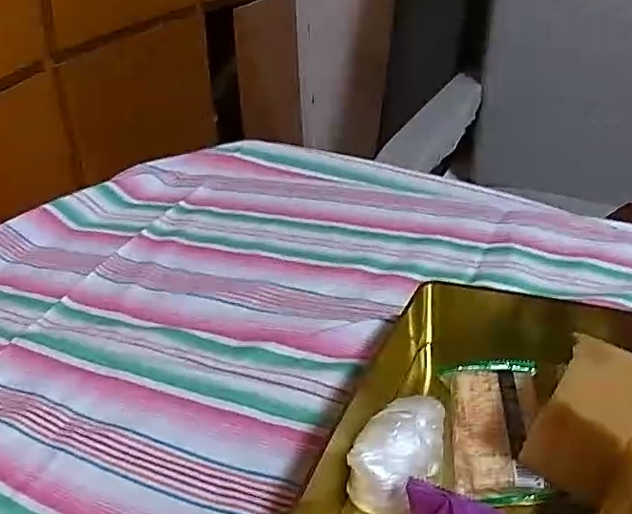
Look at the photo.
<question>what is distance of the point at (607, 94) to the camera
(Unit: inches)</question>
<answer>35.6 inches</answer>
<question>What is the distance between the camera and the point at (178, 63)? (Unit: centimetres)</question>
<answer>101.0 centimetres</answer>
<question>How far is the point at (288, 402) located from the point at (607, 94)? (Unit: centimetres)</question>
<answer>84.0 centimetres</answer>
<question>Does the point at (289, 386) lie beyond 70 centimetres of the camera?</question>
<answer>no</answer>
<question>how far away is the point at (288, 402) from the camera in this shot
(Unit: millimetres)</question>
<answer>358 millimetres</answer>
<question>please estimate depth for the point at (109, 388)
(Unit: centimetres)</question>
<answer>38.7 centimetres</answer>
